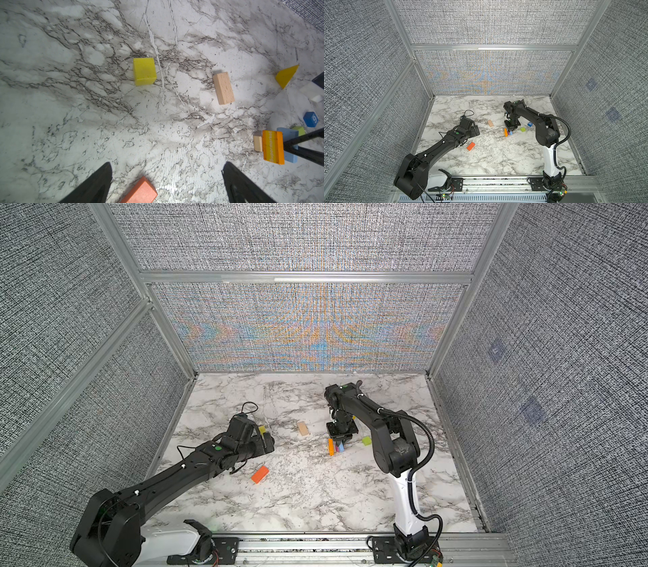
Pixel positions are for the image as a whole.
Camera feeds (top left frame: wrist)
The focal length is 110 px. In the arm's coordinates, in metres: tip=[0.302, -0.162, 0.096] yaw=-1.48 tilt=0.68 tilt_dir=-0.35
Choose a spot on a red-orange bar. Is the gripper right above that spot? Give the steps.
Red-orange bar: pixel (142, 191)
Where the gripper would land: (146, 146)
Offset right in the image ≈ -0.008 m
Offset up in the image ≈ -0.054 m
Image right, in the arm's axes = (cos(yaw), sin(yaw)) = (cos(-1.48), sin(-1.48)) = (0.091, -0.996)
Image up, in the arm's axes = (-sin(yaw), cos(yaw)) = (0.996, 0.091)
Move = offset right × image right + offset up × image up = -0.008 × (0.091, -0.996) + (-0.054) × (0.996, 0.091) = (-0.055, 0.003) m
Goal = tip + move = (0.302, -0.162) + (-0.055, 0.003) = (0.247, -0.159) m
Length of the move = √((-0.055)² + 0.003²) = 0.055 m
Lined up (within 0.02 m)? 0.055 ≥ 0.02, so no
